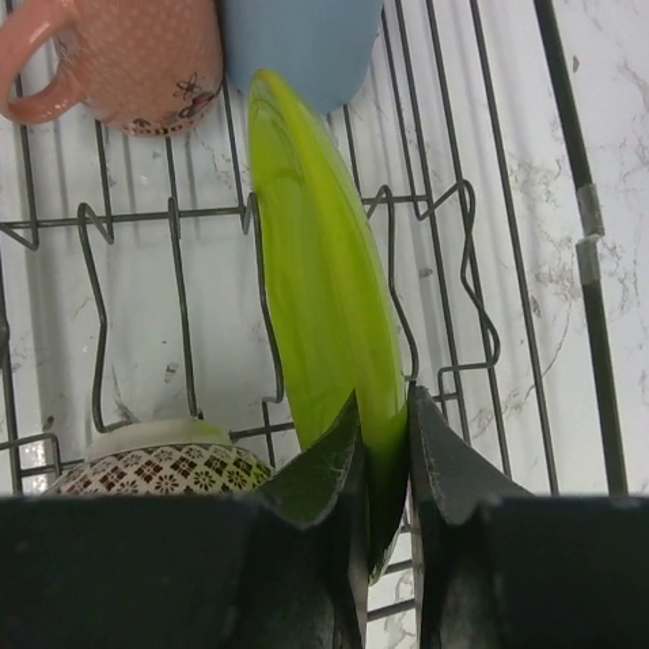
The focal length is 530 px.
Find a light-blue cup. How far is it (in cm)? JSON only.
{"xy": [304, 41], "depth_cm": 22.1}
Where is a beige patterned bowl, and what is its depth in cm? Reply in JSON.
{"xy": [155, 466], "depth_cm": 17.3}
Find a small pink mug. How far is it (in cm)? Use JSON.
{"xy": [120, 53], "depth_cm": 19.7}
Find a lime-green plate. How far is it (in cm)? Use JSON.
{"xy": [317, 283], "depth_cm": 18.2}
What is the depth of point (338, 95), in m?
0.270
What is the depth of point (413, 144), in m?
0.319
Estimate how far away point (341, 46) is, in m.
0.230
